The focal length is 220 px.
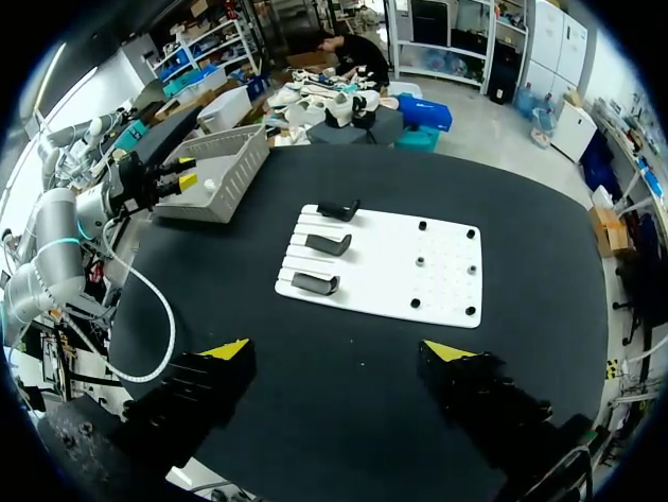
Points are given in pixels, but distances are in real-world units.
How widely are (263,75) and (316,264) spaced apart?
3.612 m

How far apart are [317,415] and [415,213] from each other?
13.30 inches

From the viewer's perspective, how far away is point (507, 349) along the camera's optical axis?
224mm

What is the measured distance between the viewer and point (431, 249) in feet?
1.002

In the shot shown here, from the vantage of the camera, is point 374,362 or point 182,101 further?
point 182,101

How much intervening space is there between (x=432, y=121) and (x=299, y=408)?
142.7cm

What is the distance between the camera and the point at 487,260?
0.288 metres

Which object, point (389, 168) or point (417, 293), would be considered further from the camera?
point (389, 168)

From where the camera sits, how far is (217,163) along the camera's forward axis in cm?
53.2

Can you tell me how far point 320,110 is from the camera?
0.815 m

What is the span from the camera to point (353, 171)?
1.360ft

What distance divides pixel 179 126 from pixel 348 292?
1.366 m

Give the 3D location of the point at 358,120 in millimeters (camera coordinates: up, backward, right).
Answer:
(445, -665, 82)

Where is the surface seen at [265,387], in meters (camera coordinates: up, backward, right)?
(-0.194, -0.266, -0.099)

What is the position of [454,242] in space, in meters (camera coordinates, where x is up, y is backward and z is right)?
(0.014, -0.303, 0.181)

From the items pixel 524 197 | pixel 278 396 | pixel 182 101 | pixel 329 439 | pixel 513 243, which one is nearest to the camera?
pixel 329 439

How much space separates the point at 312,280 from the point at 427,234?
184mm

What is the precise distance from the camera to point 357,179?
40.1cm

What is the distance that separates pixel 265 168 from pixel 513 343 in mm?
581

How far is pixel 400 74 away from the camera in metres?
2.261

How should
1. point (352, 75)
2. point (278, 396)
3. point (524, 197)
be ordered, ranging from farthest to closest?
point (352, 75)
point (524, 197)
point (278, 396)

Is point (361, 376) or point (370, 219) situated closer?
point (361, 376)

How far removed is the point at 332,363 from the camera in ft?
0.883
